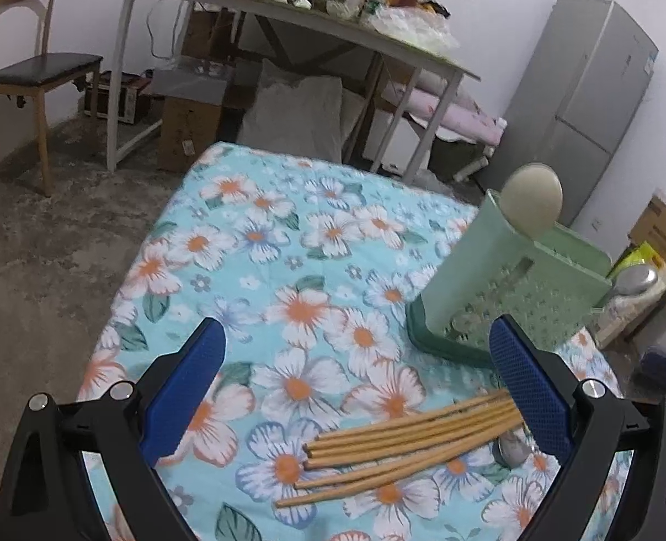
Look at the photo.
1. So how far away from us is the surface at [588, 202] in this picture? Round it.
About 1.91 metres
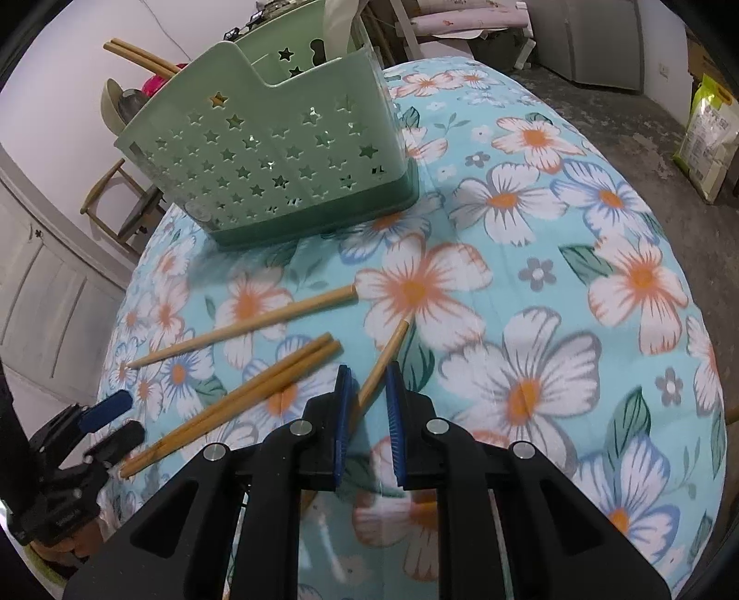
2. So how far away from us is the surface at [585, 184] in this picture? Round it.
About 0.12 metres
